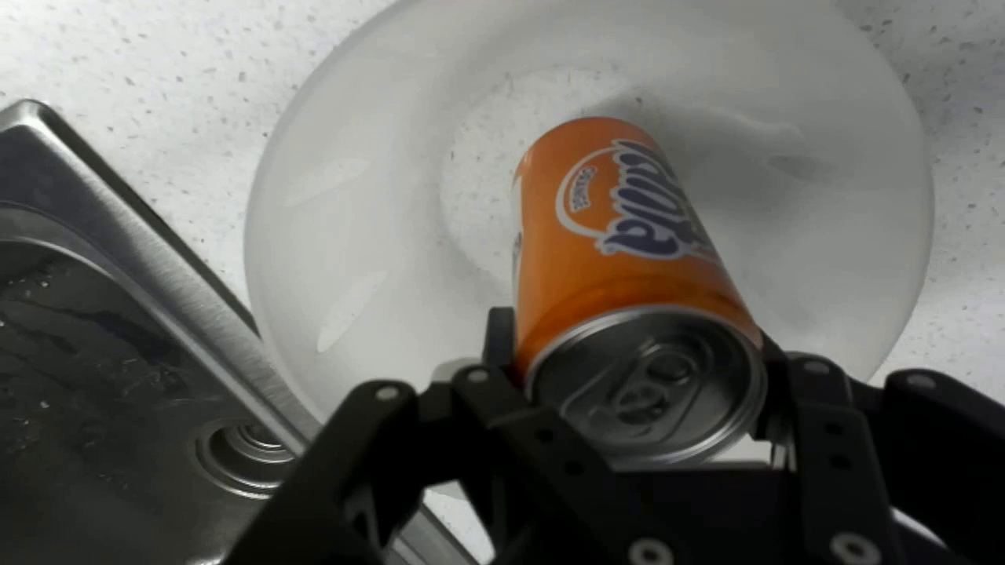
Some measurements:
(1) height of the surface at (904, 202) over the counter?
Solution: 3.2 in
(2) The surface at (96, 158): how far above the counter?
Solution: 0.0 in
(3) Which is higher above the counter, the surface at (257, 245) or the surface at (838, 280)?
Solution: the surface at (257, 245)
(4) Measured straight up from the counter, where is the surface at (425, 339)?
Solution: 1.2 in
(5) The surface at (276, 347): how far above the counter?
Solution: 3.4 in
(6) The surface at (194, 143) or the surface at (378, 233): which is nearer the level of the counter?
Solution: the surface at (194, 143)
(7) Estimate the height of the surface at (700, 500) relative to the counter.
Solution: 6.8 in
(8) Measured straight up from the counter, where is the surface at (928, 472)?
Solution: 6.0 in
